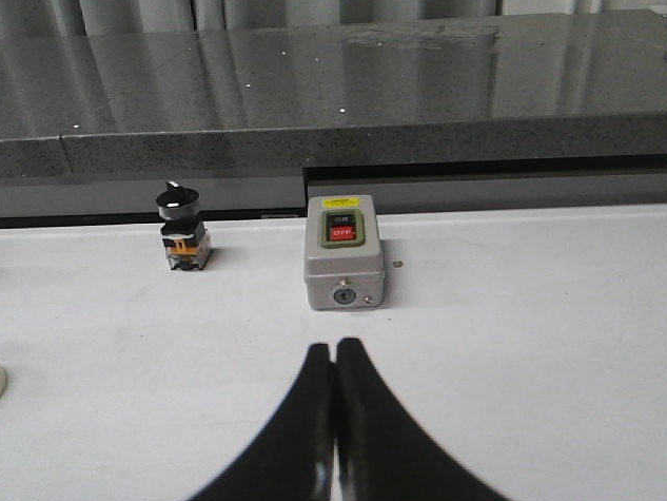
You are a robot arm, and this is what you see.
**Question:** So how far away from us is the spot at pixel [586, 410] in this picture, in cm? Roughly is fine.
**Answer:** 29 centimeters

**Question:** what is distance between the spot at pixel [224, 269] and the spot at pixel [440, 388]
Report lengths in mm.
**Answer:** 213 millimeters

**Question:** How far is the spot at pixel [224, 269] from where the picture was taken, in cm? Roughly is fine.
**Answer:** 44 centimeters

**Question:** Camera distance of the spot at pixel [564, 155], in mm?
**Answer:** 450 millimeters

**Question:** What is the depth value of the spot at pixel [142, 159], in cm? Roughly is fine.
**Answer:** 47 centimeters

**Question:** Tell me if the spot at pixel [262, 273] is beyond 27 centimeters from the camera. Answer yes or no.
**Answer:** yes

